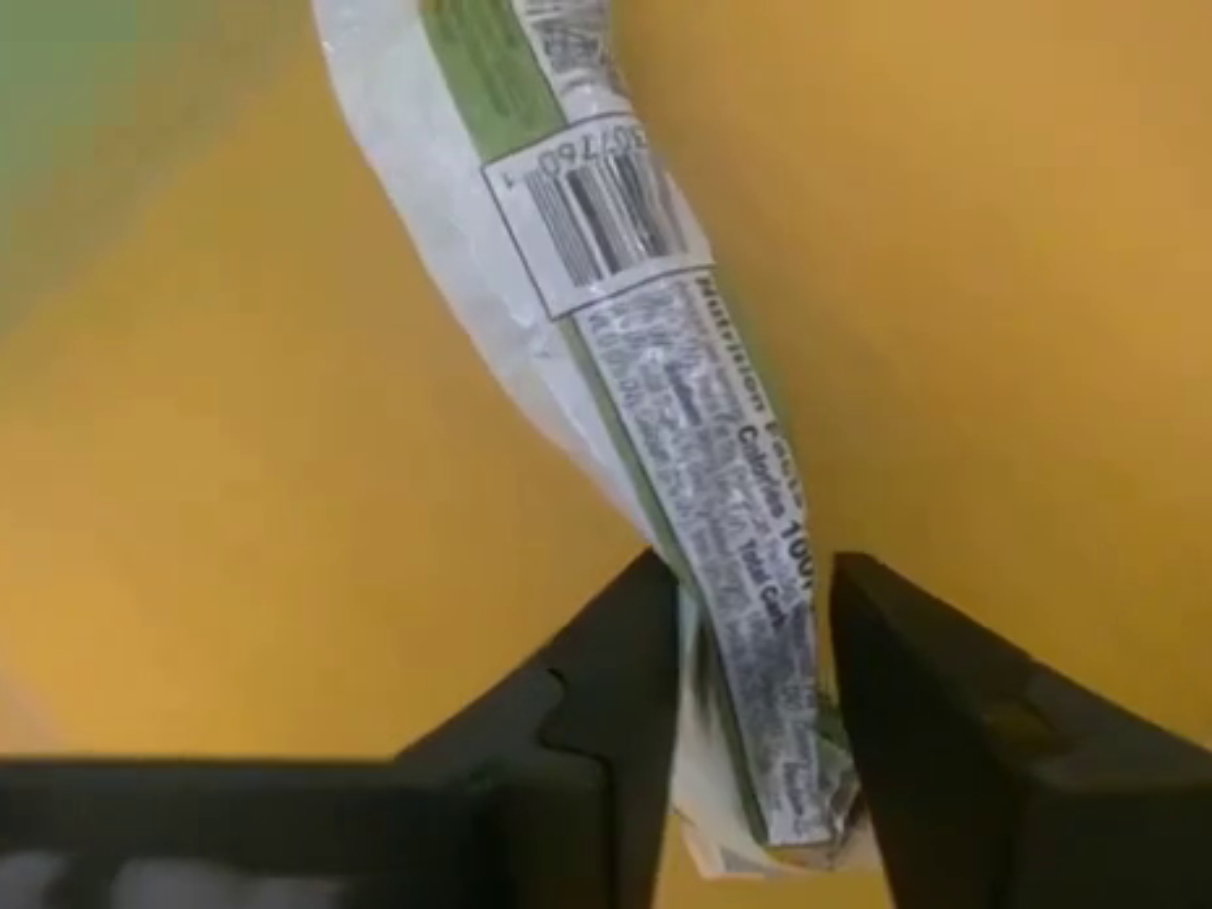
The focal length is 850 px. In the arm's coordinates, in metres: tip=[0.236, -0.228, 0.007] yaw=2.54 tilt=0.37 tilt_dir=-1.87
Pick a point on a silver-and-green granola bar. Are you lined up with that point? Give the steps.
Silver-and-green granola bar: pixel (630, 291)
Going straight down, the gripper lands at: (759, 604)
Error right in the picture: about -0.015 m
Error up in the picture: about 0.037 m
Picture right, in the arm's axes = (cos(yaw), sin(yaw)) = (cos(2.54), sin(2.54)) = (-0.824, 0.566)
Picture up, in the arm's axes = (-sin(yaw), cos(yaw)) = (-0.566, -0.824)
Move = error right * picture right + error up * picture up = -0.015 * (-0.824, 0.566) + 0.037 * (-0.566, -0.824) = (-0.009, -0.039) m
Target = tip + move = (0.236, -0.228) + (-0.009, -0.039) = (0.227, -0.267) m
Length of the move = sqrt((-0.009)^2 + (-0.039)^2) = 0.040 m
Lined up (within 0.02 m)? 0.040 >= 0.02, so no
